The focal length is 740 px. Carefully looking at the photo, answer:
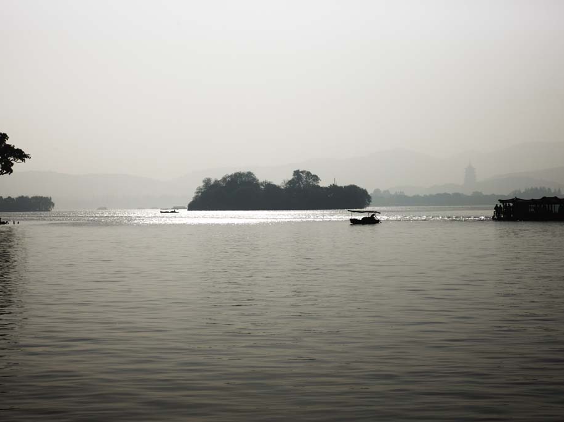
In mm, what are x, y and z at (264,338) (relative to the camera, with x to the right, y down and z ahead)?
(-460, 3388, 19643)

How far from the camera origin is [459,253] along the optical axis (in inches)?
2155

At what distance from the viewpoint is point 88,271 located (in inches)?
1619

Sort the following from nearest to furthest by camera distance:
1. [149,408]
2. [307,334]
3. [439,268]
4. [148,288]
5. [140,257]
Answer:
[149,408] → [307,334] → [148,288] → [439,268] → [140,257]

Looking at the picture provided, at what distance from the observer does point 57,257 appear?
5350 centimetres

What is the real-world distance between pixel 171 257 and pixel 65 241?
29067 mm

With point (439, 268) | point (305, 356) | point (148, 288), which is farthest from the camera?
point (439, 268)

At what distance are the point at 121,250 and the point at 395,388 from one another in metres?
50.3

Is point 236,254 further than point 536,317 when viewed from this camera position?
Yes

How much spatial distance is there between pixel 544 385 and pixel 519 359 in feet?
8.16

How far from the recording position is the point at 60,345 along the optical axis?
18640 millimetres

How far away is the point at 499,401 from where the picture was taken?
12.9 m

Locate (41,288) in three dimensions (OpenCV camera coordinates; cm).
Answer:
(-1058, 340, 3256)

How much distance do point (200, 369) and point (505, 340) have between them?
26.8ft

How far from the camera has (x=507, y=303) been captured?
87.1 feet

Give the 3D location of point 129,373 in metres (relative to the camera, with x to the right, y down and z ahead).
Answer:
(-3.15, 3.35, 15.25)

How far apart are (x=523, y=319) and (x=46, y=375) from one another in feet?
47.0

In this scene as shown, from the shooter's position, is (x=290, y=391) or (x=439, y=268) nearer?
(x=290, y=391)

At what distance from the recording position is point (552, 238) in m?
76.8

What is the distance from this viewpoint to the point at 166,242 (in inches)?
3000

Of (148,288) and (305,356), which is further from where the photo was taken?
(148,288)

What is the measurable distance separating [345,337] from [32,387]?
842cm

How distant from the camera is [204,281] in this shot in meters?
35.4
